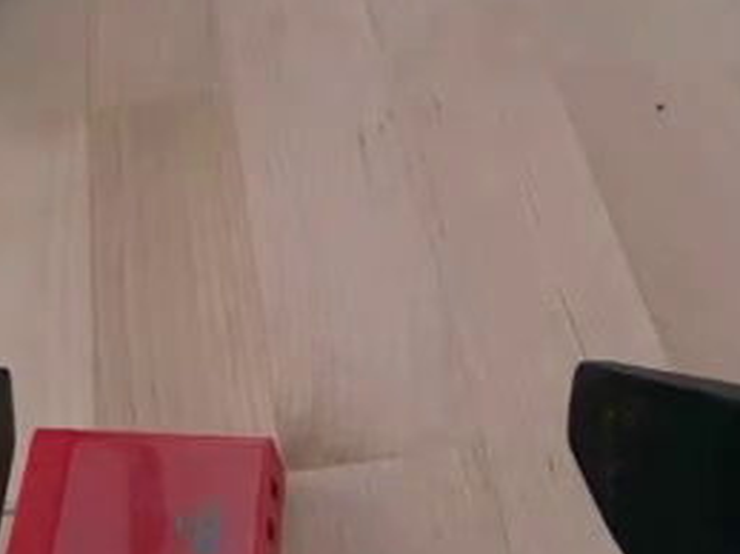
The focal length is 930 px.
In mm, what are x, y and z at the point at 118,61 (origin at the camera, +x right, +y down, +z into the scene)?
(-84, -72, 299)

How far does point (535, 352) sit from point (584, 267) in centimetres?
2.8

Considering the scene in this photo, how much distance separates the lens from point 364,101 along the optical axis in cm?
28.3

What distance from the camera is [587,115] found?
27.6 centimetres

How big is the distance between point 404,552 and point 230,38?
0.174 m

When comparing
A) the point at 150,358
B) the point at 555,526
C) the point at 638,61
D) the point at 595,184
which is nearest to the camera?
the point at 555,526

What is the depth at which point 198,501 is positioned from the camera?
19.3 centimetres

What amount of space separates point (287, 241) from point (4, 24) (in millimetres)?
145

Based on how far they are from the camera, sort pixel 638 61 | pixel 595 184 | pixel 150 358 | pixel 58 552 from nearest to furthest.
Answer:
pixel 58 552
pixel 150 358
pixel 595 184
pixel 638 61

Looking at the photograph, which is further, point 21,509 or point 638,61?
point 638,61

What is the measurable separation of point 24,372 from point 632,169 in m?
0.174

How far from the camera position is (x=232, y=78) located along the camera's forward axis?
0.958 ft

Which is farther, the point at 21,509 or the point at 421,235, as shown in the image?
the point at 421,235

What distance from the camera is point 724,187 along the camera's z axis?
10.24 inches

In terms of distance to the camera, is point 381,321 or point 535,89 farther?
point 535,89

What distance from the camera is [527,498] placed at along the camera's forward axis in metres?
0.219

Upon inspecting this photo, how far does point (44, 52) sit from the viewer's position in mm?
304

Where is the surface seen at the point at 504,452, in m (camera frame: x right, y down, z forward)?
(0.030, 0.041, 0.225)

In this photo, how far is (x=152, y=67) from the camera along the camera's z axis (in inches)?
11.68

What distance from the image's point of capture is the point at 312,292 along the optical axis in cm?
24.9

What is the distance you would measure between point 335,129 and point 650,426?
0.194m

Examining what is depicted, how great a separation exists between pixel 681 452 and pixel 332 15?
0.781 feet

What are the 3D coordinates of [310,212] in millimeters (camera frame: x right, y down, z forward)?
(-18, -18, 263)
